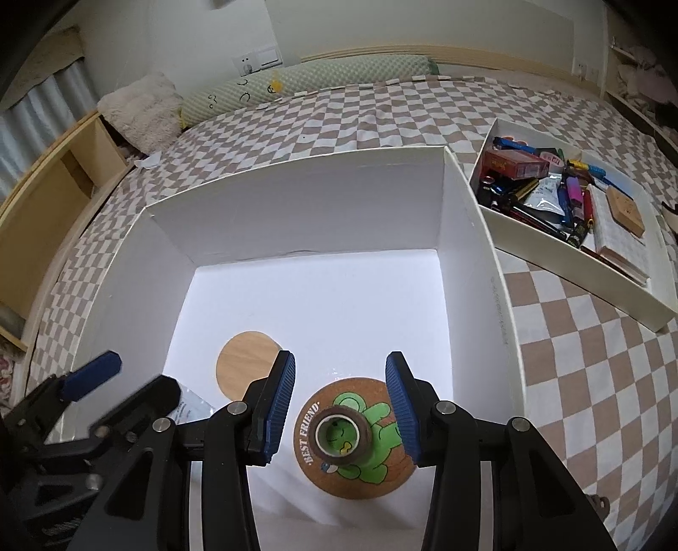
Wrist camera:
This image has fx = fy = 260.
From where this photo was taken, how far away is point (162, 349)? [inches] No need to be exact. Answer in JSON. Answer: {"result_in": 10}
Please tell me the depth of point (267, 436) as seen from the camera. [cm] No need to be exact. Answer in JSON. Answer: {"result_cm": 7}
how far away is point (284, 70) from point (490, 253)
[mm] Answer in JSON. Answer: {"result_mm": 895}
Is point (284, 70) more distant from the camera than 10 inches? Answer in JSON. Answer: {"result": true}
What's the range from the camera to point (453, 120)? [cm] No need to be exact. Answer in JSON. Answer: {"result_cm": 40}
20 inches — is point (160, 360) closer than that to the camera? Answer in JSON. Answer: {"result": true}
